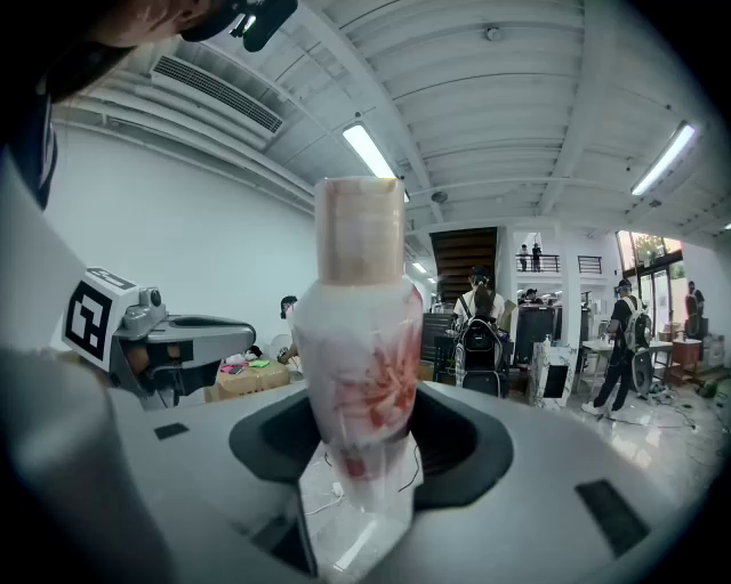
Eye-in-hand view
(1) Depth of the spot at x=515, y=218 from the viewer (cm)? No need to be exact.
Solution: about 212 cm
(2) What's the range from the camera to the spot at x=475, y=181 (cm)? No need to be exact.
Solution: about 167 cm
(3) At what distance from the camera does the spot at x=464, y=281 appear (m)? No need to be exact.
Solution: about 3.82 m
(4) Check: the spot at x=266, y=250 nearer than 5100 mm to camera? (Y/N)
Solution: Y
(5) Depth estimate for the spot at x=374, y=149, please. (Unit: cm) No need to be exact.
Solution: about 126 cm
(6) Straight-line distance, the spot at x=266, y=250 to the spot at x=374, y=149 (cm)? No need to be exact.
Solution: about 175 cm
